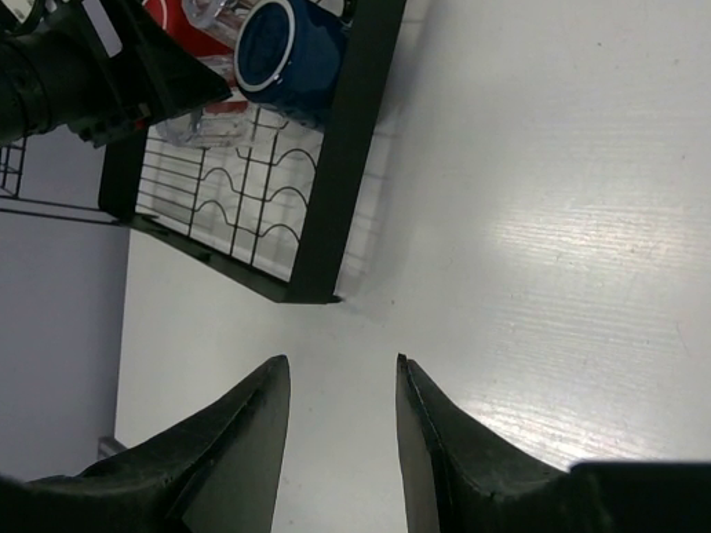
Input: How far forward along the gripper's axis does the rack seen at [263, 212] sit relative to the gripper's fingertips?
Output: 32.8 centimeters.
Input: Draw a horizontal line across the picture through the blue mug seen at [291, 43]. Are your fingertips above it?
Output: No.
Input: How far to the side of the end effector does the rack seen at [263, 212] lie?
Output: Left by 9.2 centimeters.
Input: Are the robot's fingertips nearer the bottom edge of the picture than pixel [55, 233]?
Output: Yes.
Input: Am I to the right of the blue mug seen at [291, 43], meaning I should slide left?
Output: Yes.
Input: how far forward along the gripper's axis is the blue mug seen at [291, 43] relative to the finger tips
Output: 29.5 centimeters.
